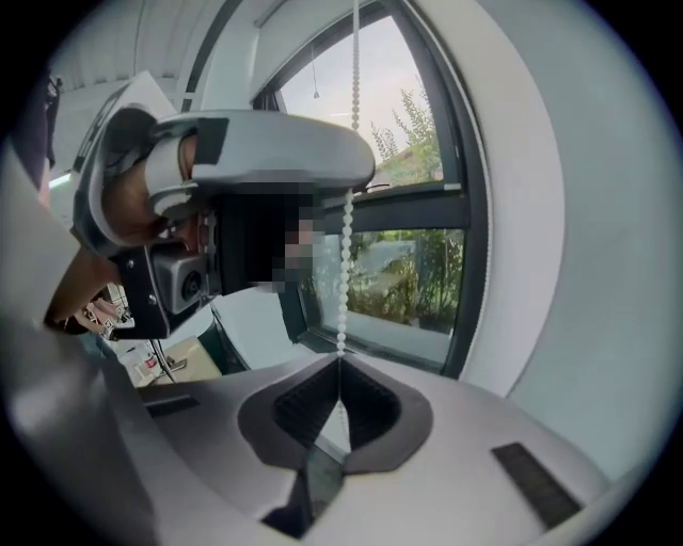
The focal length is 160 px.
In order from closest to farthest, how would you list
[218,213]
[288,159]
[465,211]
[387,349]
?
[288,159], [218,213], [465,211], [387,349]

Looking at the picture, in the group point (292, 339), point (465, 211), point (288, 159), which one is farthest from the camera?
point (292, 339)

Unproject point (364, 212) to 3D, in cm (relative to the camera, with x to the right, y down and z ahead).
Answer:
(5.3, -15.8, 39.7)

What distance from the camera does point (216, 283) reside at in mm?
117

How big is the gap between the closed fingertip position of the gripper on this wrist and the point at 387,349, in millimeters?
701

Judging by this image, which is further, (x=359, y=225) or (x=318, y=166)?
(x=359, y=225)

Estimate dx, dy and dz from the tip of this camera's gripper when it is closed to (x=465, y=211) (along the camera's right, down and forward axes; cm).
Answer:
(24.9, -17.7, 15.7)

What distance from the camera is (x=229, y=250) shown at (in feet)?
0.380

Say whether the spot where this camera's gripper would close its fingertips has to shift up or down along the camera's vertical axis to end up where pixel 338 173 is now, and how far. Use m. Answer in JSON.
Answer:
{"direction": "up", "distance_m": 0.101}

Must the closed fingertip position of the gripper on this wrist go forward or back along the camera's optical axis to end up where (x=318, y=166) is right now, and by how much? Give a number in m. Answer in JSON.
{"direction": "back", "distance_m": 0.042}

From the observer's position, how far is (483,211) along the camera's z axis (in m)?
0.207

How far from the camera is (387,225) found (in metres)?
0.373

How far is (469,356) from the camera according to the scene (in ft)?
0.900

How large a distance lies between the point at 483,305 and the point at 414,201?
0.253m

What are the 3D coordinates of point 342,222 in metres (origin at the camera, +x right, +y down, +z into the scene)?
(-0.005, -0.148, 0.447)

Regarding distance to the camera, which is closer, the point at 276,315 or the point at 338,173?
the point at 338,173

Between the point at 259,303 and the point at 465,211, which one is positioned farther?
the point at 259,303

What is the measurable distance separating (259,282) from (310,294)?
801 millimetres

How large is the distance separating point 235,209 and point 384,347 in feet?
2.571

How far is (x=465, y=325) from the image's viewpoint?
0.279 m

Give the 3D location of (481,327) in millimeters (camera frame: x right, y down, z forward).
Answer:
(269, 105, 249)

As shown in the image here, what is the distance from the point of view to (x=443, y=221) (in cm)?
29.6

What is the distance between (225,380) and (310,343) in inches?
33.91

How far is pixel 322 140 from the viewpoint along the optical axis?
62 millimetres

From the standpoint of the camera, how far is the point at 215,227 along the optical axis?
0.111 m

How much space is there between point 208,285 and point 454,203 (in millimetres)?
402

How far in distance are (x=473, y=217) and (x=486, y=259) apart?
0.077 m
